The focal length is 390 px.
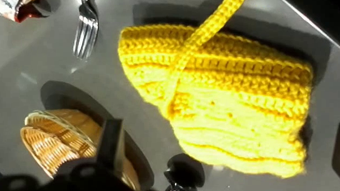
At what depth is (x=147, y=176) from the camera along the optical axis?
2.060ft

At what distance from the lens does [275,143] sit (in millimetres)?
380

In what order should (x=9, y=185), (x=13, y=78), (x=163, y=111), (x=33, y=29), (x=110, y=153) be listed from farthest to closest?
(x=13, y=78), (x=33, y=29), (x=163, y=111), (x=110, y=153), (x=9, y=185)

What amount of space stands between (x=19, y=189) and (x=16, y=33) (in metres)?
0.485

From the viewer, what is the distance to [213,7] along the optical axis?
1.141 feet

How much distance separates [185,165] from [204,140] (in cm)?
12.9

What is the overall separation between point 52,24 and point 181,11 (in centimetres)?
19.4

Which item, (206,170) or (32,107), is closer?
(206,170)

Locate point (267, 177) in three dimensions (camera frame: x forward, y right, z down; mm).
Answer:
(478, 117, 99)

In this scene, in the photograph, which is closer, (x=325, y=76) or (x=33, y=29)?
(x=325, y=76)

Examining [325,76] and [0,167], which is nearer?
[325,76]

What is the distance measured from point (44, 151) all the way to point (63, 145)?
0.413 feet

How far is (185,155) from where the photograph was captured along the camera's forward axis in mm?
537

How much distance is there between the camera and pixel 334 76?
33.3 cm

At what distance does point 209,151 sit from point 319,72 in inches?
6.32

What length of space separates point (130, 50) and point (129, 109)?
0.569 feet

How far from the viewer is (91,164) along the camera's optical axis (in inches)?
4.58

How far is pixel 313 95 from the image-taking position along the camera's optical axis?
1.173 ft

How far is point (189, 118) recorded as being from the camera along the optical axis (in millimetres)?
413

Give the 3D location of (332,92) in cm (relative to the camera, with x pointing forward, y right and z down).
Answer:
(34.5, 14.0, -0.2)

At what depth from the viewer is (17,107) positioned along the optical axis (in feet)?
2.344

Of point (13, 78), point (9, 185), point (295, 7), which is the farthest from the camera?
point (13, 78)

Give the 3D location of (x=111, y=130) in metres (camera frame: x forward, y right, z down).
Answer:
(0.145, -0.021, 0.013)
